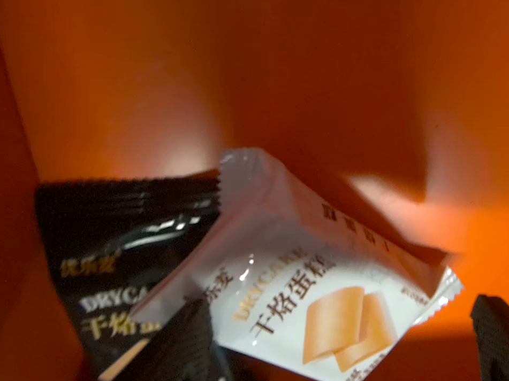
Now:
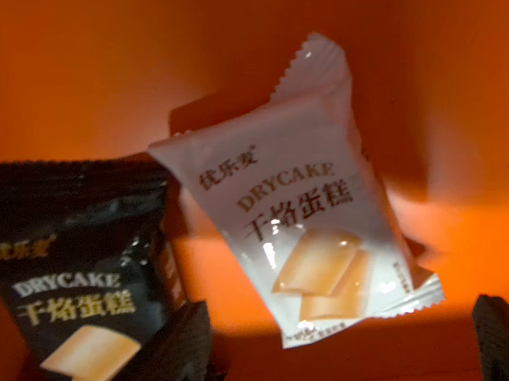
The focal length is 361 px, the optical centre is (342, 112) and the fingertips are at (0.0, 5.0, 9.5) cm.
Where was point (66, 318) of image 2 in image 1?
[126, 333]
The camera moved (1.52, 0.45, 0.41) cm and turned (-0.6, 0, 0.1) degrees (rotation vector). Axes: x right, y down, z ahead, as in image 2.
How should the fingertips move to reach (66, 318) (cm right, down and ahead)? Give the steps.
Same point in image 1: (126, 333)
Lens distortion: small
Corrected for the turn = (126, 333) rotated by (0.6, 0, -0.1) degrees = (128, 328)
Disparity in x = 128 − 66 = 62 px
Pixels from centre = 128 − 342 = -214 px
Depth = (focal length × move right − pixels from centre × move ahead) ÷ disparity = (361 × 1.52 − (-214) × 0.41) ÷ 62 = (548.72 − (-87.74)) ÷ 62 = 636.46 ÷ 62 = 10.3 cm
Right of the camera ≈ -7.9 cm
Down from the camera ≈ 5.5 cm
Offset = (right, down, depth) − fingertips = (-7.9, 5.5, 10.3) − (0.0, 5.0, 9.5) = (-7.9, 0.5, 0.8) cm
Between the fingers? no
